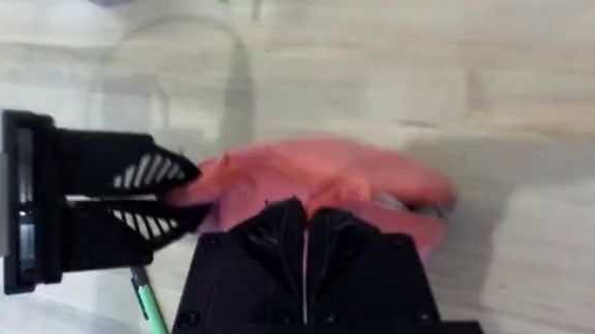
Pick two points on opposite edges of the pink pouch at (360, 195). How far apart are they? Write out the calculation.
True size ≈ 19.2 cm
Edges: (200, 177), (453, 206)
Apparent size = √((453 − 200)² + (206 − 177)²) = 255 px
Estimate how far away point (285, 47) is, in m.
0.341
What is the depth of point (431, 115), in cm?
30.4
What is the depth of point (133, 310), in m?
0.385
